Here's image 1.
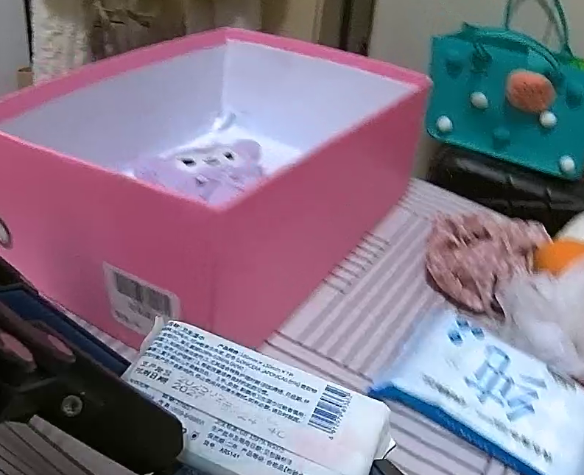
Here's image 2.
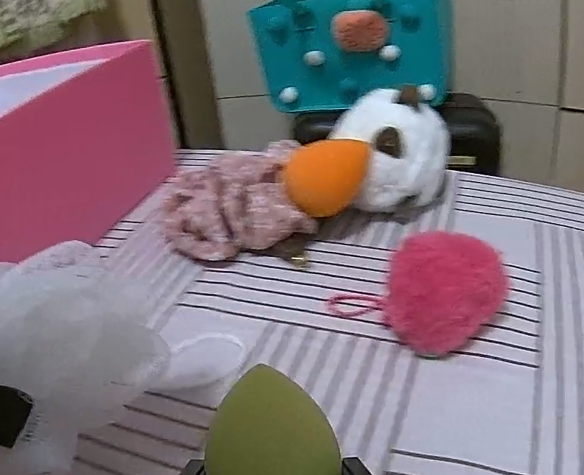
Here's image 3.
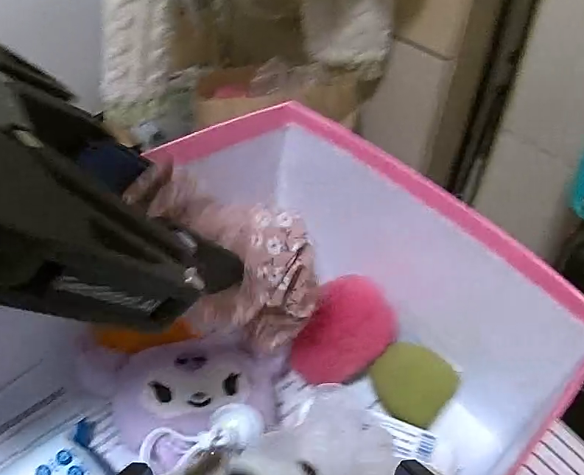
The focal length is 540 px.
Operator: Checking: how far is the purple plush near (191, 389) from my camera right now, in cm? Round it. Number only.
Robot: 24
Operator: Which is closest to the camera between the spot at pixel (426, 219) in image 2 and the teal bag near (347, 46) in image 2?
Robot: spot at pixel (426, 219) in image 2
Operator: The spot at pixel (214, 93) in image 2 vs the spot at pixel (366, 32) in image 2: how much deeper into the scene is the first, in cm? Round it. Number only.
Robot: 46
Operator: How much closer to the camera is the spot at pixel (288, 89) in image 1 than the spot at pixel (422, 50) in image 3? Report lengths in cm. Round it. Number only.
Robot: 59
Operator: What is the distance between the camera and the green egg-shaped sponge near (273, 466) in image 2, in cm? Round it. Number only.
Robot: 12
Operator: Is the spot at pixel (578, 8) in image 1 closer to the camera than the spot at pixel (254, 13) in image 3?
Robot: yes
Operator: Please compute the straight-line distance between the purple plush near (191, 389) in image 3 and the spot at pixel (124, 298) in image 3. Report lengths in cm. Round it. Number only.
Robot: 12
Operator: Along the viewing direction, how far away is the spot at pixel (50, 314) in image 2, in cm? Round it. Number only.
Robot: 14
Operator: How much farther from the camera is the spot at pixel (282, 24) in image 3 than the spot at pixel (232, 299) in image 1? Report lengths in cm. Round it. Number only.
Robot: 98
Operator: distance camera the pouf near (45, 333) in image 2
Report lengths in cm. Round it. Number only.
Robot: 14
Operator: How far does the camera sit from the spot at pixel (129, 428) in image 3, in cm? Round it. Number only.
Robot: 23
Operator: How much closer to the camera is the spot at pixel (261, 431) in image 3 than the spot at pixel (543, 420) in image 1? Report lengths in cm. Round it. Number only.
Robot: 4
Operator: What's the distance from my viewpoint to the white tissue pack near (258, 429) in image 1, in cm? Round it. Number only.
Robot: 14
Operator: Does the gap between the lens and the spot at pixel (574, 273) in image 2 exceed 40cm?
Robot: no
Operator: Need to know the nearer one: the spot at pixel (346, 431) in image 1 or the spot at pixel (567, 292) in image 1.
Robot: spot at pixel (346, 431) in image 1
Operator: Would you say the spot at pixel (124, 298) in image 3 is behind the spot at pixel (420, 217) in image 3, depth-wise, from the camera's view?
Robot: no
